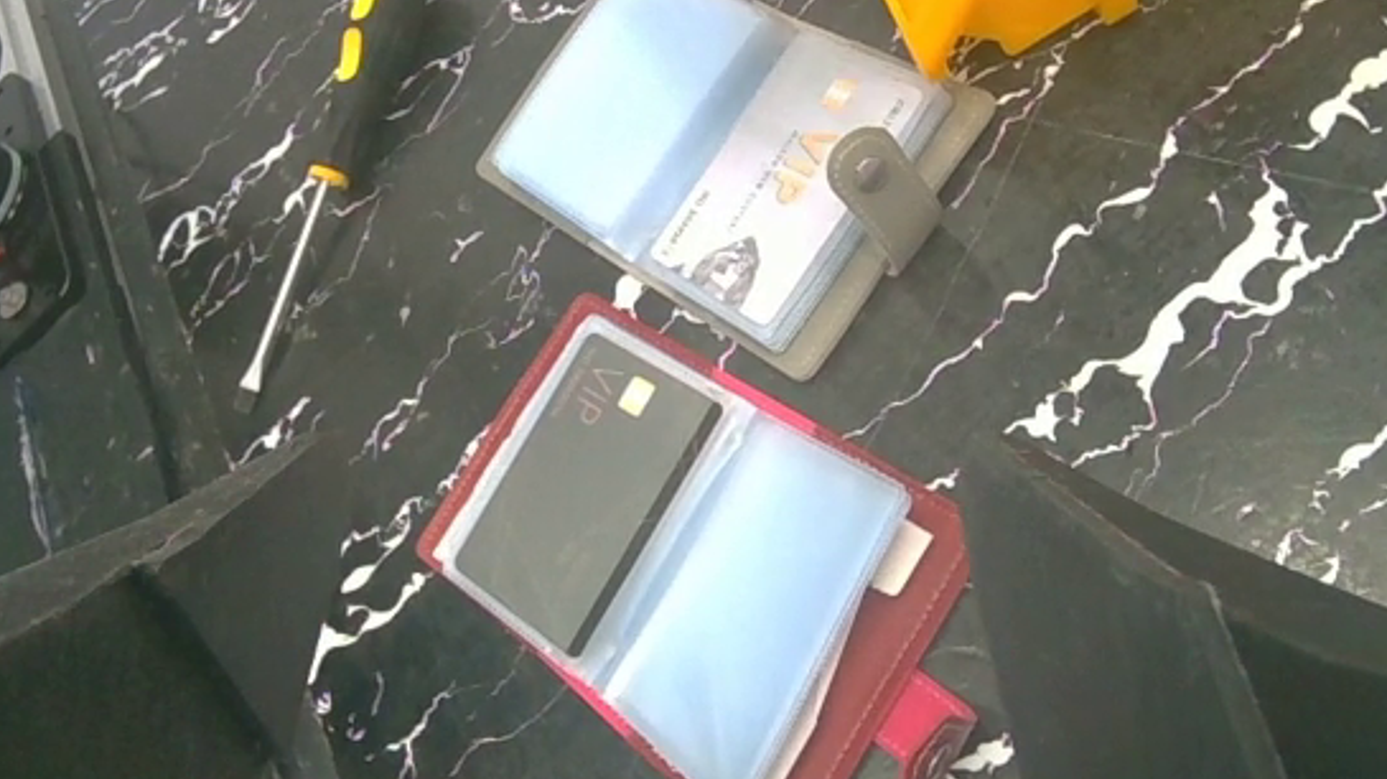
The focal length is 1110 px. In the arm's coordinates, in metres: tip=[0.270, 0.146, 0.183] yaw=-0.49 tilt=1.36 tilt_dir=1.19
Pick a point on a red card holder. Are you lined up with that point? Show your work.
Red card holder: pixel (892, 711)
Going straight down, the gripper lands at: (922, 634)
Gap right in the picture ≈ -0.011 m
Gap up in the picture ≈ -0.018 m
Picture right, in the arm's axes = (cos(yaw), sin(yaw)) = (cos(-0.49), sin(-0.49)) = (0.882, -0.471)
Picture up, in the arm's axes = (-sin(yaw), cos(yaw)) = (0.471, 0.882)
Move = gap right × picture right + gap up × picture up = -0.011 × (0.882, -0.471) + (-0.018) × (0.471, 0.882) = (-0.018, -0.011) m
New position = tip + move = (0.270, 0.146) + (-0.018, -0.011) = (0.252, 0.135) m
Length of the move = √((-0.018)² + (-0.011)²) = 0.021 m
Lined up (within 0.02 m)? 0.021 ≥ 0.02, so no
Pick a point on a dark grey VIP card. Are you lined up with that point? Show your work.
Dark grey VIP card: pixel (614, 441)
Going straight down, the gripper lands at: (922, 634)
Gap right in the picture ≈ -0.085 m
Gap up in the picture ≈ 0.064 m
Picture right, in the arm's axes = (cos(yaw), sin(yaw)) = (cos(-0.49), sin(-0.49)) = (0.882, -0.471)
Picture up, in the arm's axes = (-sin(yaw), cos(yaw)) = (0.471, 0.882)
Move = gap right × picture right + gap up × picture up = -0.085 × (0.882, -0.471) + 0.064 × (0.471, 0.882) = (-0.045, 0.096) m
New position = tip + move = (0.270, 0.146) + (-0.045, 0.096) = (0.225, 0.242) m
Length of the move = √((-0.045)² + 0.096²) = 0.106 m
Lined up (within 0.02 m)? 0.106 ≥ 0.02, so no
